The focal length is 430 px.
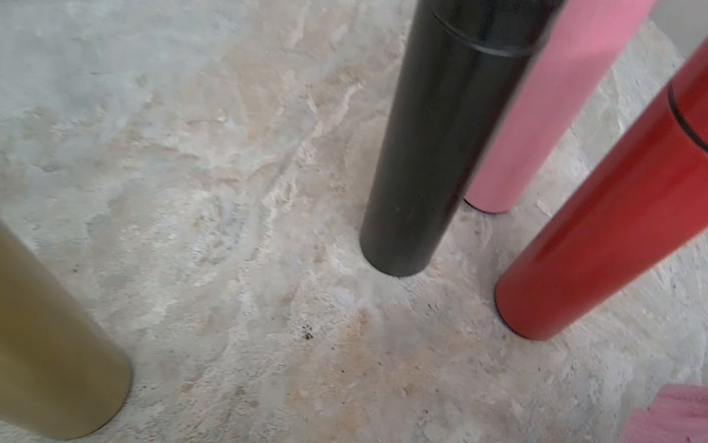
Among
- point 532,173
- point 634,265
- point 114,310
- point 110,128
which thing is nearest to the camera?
point 634,265

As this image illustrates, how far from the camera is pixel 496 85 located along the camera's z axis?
0.210 m

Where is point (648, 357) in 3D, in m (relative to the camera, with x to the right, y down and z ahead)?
(0.248, 0.107, 0.339)

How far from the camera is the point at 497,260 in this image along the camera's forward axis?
371mm

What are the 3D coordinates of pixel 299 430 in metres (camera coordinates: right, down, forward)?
(-0.036, 0.132, 0.277)

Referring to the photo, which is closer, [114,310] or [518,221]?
[114,310]

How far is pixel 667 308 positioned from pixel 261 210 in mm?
367

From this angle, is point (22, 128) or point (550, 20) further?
point (22, 128)

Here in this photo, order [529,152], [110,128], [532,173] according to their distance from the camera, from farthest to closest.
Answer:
[110,128], [532,173], [529,152]

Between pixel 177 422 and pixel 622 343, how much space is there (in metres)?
0.349

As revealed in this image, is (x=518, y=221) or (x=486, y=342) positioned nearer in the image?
(x=486, y=342)

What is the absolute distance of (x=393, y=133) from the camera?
26.2 cm

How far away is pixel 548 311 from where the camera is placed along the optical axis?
0.301 meters

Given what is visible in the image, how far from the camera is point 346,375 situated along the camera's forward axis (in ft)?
0.986

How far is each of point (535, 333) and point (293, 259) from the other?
200mm

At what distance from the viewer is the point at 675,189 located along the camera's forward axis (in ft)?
0.659

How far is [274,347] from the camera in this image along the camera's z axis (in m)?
0.306

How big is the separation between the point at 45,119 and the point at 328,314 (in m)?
0.280

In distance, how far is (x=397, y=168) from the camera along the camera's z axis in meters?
0.271

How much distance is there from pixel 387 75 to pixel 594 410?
0.356m

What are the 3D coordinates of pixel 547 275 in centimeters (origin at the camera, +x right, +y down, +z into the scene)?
(13.2, 3.6, 28.6)

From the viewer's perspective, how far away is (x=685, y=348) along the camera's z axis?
348 mm

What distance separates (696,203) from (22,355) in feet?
1.005
